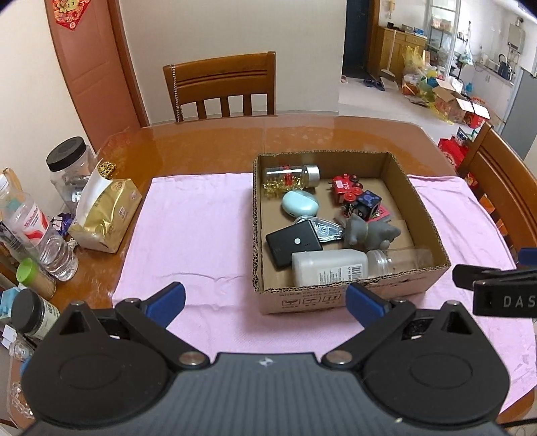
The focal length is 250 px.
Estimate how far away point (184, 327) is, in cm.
29.5
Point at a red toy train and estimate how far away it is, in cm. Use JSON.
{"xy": [347, 187], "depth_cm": 38.8}
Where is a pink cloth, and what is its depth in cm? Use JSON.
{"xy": [194, 241], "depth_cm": 38.0}
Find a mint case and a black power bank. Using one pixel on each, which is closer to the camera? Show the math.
Mint case: at (300, 204), depth ≈ 37.4 cm
Black power bank: at (293, 243), depth ≈ 33.0 cm
Depths: 33.0 < 37.4
Closer to the camera: black power bank
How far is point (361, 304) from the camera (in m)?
0.106
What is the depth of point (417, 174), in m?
0.473
